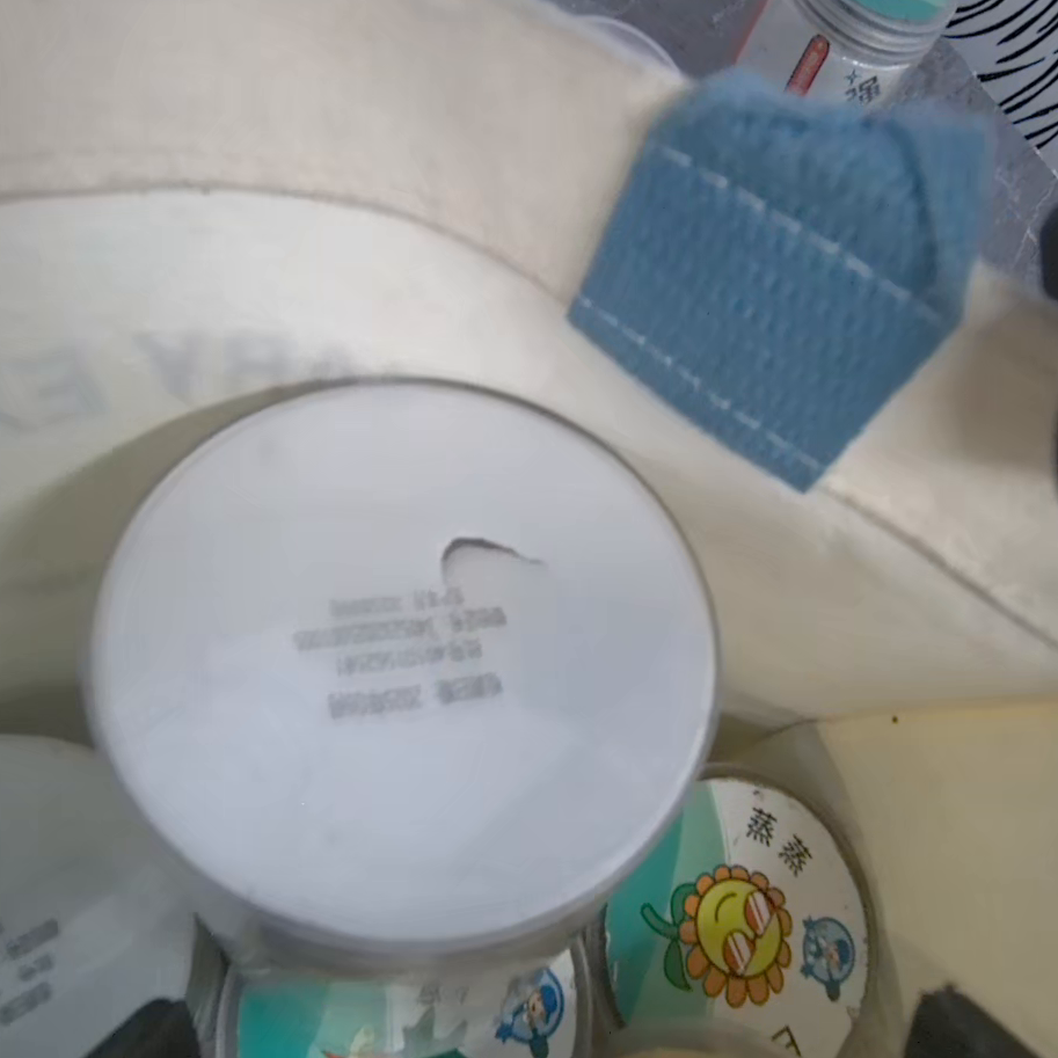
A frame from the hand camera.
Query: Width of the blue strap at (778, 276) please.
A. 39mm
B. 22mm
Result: A.
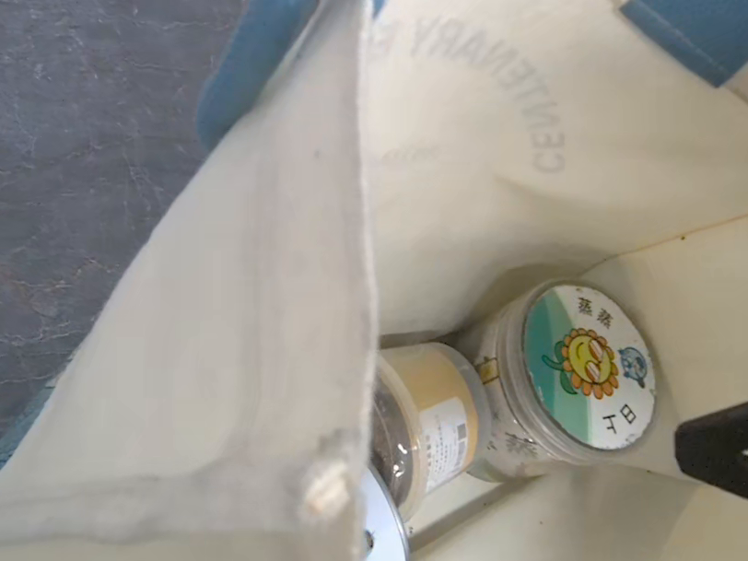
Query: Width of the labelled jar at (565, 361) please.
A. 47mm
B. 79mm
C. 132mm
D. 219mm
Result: B.
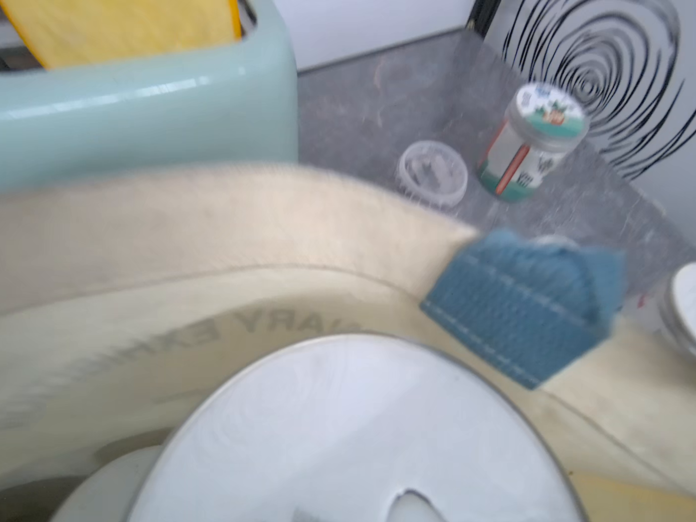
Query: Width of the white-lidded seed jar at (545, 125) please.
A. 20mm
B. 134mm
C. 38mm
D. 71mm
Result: D.
